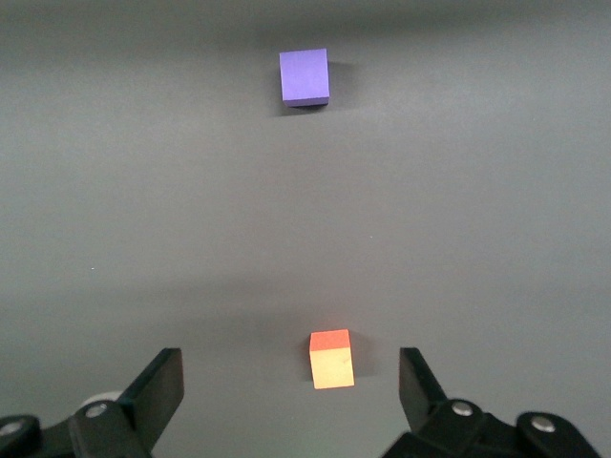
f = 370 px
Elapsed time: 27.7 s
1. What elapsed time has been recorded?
The recorded elapsed time is 27.7 seconds.
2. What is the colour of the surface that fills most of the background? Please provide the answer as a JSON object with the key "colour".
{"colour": "grey"}
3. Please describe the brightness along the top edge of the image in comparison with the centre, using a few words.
Darker than the centre
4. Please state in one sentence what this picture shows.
The picture shows two small blocks resting on a plain grey surface, with the dark fingers of a gripper visible at the lower corners.
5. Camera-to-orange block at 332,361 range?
21.7 inches.
